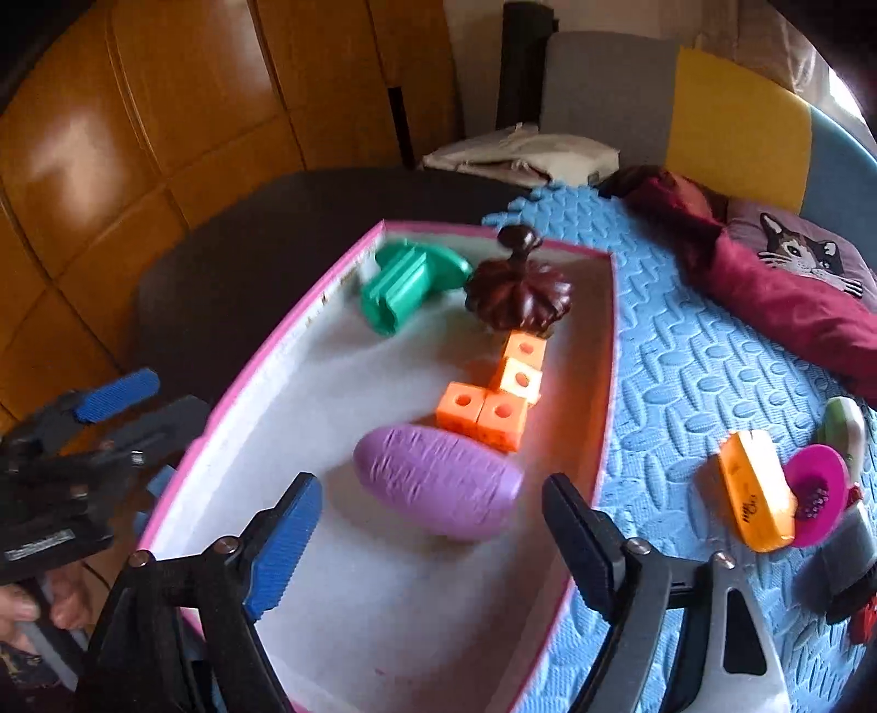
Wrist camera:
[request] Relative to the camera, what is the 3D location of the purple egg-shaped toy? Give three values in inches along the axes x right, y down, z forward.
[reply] [0.1, 1.6, 4.9]
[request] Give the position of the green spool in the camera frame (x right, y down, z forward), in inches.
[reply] [-0.6, -2.4, 8.0]
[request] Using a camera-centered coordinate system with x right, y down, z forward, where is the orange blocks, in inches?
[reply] [1.1, 0.3, 6.0]
